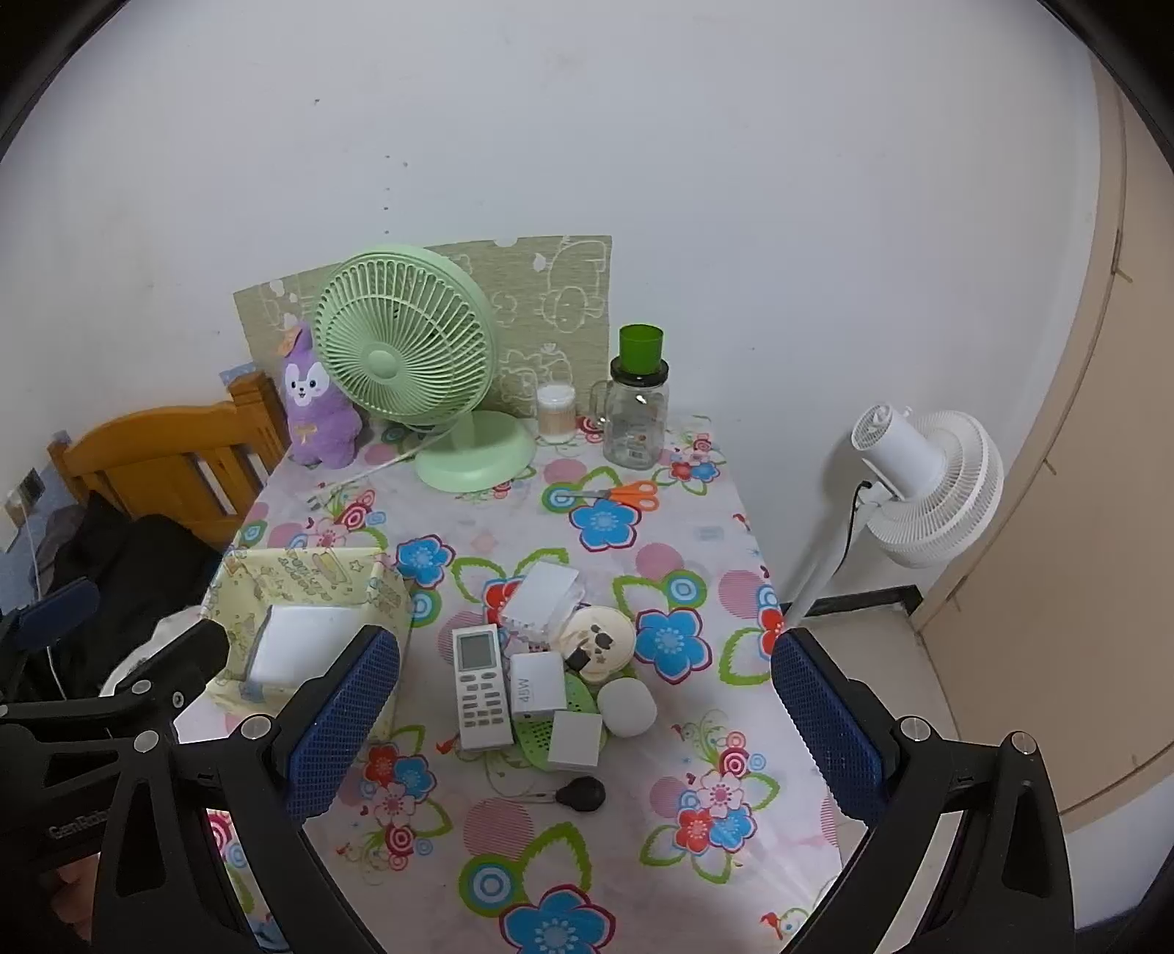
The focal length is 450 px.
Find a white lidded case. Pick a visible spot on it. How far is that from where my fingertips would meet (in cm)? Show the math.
Where the fingertips would meet: at (587, 626), depth ~ 12.9 cm
White lidded case: at (544, 599), depth ~ 42.3 cm
Ahead = object depth - fingertip depth = 42.3 - 12.9 = 29.4 cm
Right of the fingertips ~ -3.8 cm
Down from the fingertips ~ 5.6 cm
Straight-line distance = sqrt(ahead**2 + right**2 + down**2) = sqrt(29.4**2 + (-3.8)**2 + 5.6**2) = 30.2 cm
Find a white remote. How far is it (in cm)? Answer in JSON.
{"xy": [481, 687], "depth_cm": 36.8}
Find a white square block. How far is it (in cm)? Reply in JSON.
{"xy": [577, 740], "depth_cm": 32.1}
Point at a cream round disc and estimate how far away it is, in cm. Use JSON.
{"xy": [602, 639], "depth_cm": 41.5}
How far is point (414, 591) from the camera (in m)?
0.46
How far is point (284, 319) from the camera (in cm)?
55.6
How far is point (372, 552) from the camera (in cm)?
38.3
